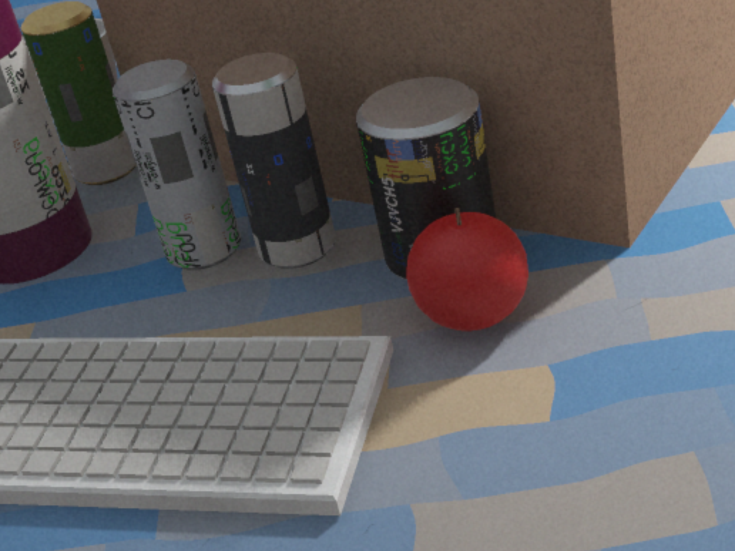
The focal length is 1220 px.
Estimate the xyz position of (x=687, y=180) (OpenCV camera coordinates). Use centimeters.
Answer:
(21.1, -6.3, 80.5)

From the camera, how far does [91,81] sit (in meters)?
0.91

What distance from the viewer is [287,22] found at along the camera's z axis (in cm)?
79.8

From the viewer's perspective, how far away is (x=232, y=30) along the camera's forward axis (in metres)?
0.83

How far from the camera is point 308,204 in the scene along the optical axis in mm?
777

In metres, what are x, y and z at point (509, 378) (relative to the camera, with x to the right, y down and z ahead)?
(0.078, 0.056, 0.671)

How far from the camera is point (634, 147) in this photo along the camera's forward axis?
730 mm

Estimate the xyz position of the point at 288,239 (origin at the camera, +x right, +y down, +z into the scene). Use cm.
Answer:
(-5.1, -2.3, 78.5)

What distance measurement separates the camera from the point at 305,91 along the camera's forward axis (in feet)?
2.71

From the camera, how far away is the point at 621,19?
680 millimetres

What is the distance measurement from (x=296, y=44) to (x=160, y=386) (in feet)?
0.83

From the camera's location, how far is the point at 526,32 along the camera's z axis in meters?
0.70

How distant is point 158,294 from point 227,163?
0.474ft

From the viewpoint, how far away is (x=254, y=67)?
0.75 metres
